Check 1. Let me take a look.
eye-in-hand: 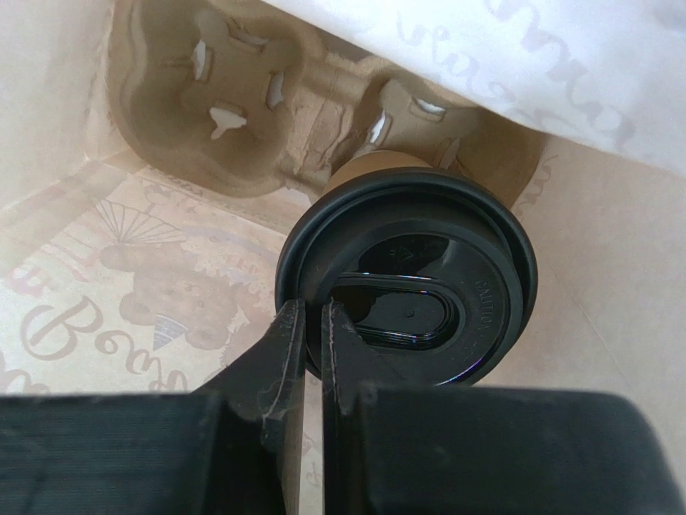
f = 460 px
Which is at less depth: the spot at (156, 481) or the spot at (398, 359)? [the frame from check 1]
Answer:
the spot at (156, 481)
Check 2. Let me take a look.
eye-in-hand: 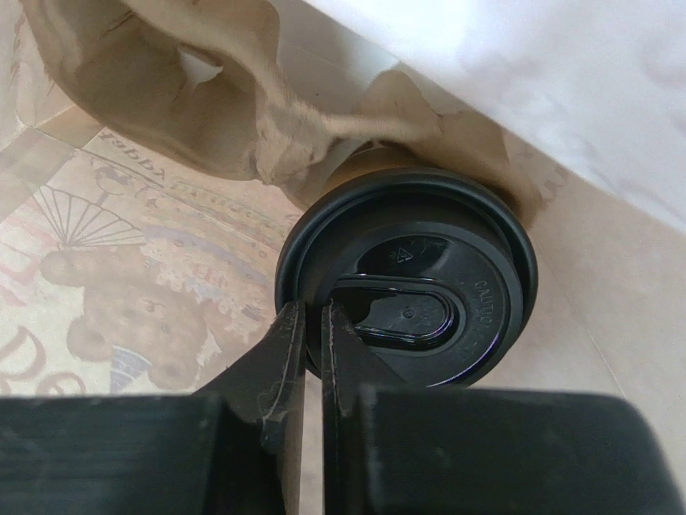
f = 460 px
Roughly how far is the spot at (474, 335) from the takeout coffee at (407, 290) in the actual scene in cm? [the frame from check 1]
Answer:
approx. 2.7 centimetres
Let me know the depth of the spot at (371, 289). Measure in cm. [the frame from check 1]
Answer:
approx. 15.0 centimetres
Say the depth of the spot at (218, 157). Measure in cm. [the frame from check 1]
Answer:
approx. 27.4 centimetres
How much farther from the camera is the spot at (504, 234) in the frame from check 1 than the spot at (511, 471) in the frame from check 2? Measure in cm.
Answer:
12.0 centimetres
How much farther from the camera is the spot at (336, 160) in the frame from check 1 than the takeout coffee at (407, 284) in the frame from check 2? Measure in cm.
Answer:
11.6 centimetres
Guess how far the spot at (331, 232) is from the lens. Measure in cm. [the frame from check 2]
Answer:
approx. 14.6 centimetres
